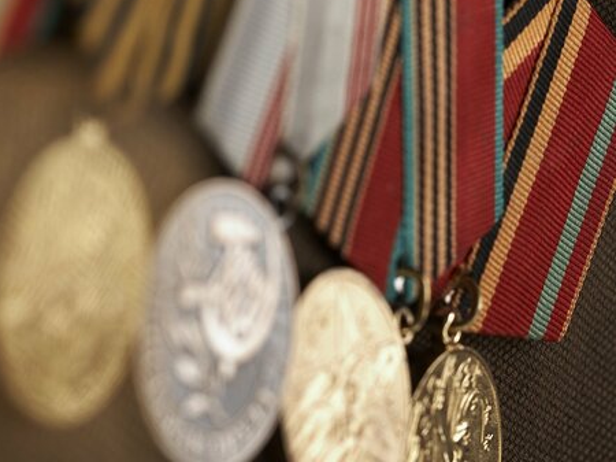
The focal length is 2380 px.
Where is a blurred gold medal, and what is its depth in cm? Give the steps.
Position in the image: (69, 278)
Endpoints: (49, 424), (91, 122)
Size in pixels = √((91 - 49)² + (424 - 122)²) = 305 px
Actual size ≈ 3.5 cm
Distance = focal length × actual size / size in pixels = 2380 × 3.5 / 305 = 27.3 cm
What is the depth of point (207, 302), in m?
0.289
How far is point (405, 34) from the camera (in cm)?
32.5
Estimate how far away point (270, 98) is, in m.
0.300
